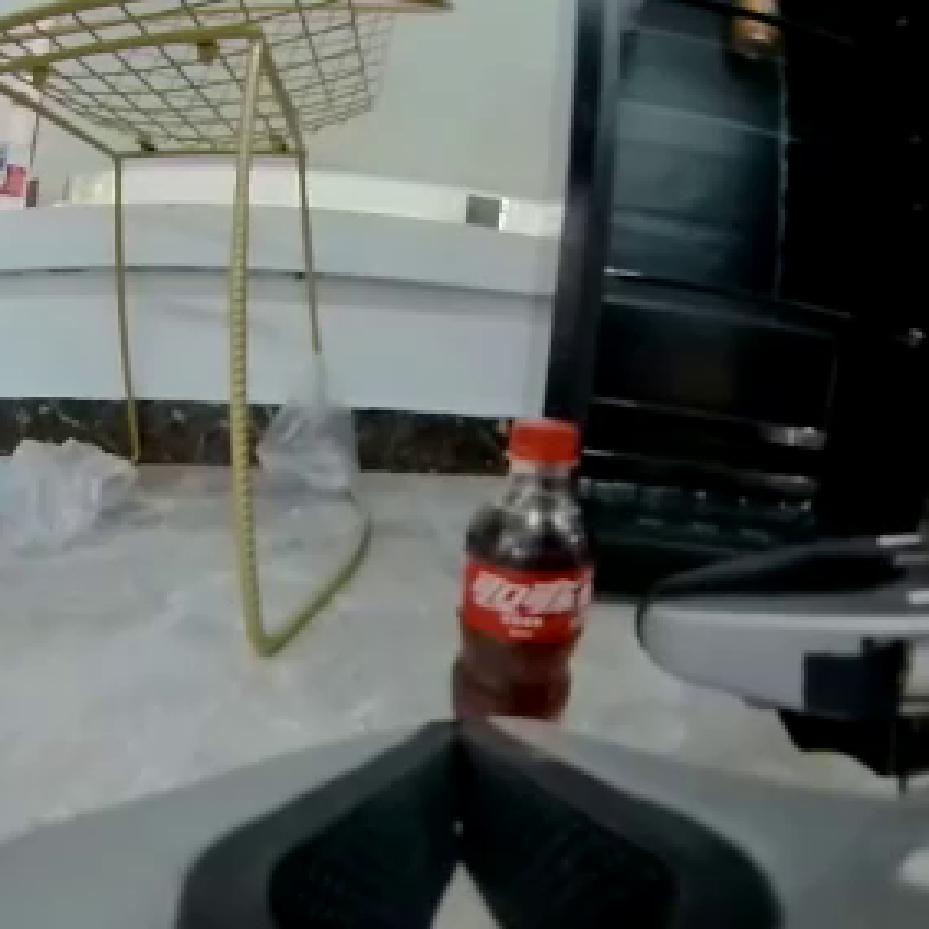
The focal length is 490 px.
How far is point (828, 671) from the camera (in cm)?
10.1
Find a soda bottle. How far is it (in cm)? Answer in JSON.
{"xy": [530, 559], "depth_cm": 20.0}
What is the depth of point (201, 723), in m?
0.220
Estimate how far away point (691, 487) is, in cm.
49.7
